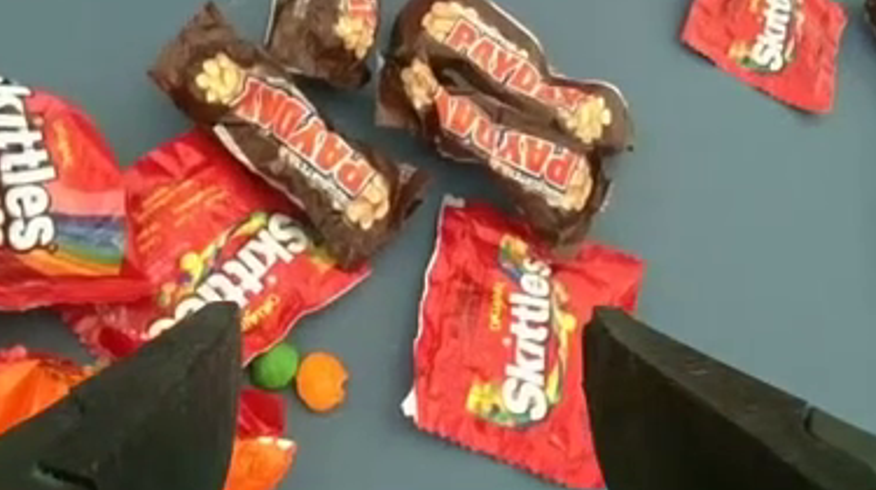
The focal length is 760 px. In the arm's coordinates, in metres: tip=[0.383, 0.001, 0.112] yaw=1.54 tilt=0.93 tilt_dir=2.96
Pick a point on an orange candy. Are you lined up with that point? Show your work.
Orange candy: pixel (321, 374)
Going straight down, the gripper lands at: (299, 488)
Gap right in the image ~ 0.004 m
Gap up in the image ~ 0.031 m
Image right, in the arm's axes = (cos(yaw), sin(yaw)) = (cos(1.54), sin(1.54)) = (0.031, 1.000)
Image up, in the arm's axes = (-sin(yaw), cos(yaw)) = (-1.000, 0.031)
Move = gap right * image right + gap up * image up = 0.004 * (0.031, 1.000) + 0.031 * (-1.000, 0.031) = (-0.031, 0.005) m
Goal = tip + move = (0.383, 0.001) + (-0.031, 0.005) = (0.352, 0.006) m
Distance to move = sqrt((-0.031)**2 + 0.005**2) = 0.031 m
Lined up (within 0.02 m)? 0.031 >= 0.02, so no
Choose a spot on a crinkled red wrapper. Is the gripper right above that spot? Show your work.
Crinkled red wrapper: pixel (512, 295)
Going straight down, the gripper lands at: (299, 488)
Gap right in the image ~ 0.066 m
Gap up in the image ~ 0.062 m
Image right, in the arm's axes = (cos(yaw), sin(yaw)) = (cos(1.54), sin(1.54)) = (0.031, 1.000)
Image up, in the arm's axes = (-sin(yaw), cos(yaw)) = (-1.000, 0.031)
Move = gap right * image right + gap up * image up = 0.066 * (0.031, 1.000) + 0.062 * (-1.000, 0.031) = (-0.060, 0.068) m
Goal = tip + move = (0.383, 0.001) + (-0.060, 0.068) = (0.323, 0.069) m
Distance to move = sqrt((-0.060)**2 + 0.068**2) = 0.091 m
Lined up (within 0.02 m)? 0.091 >= 0.02, so no
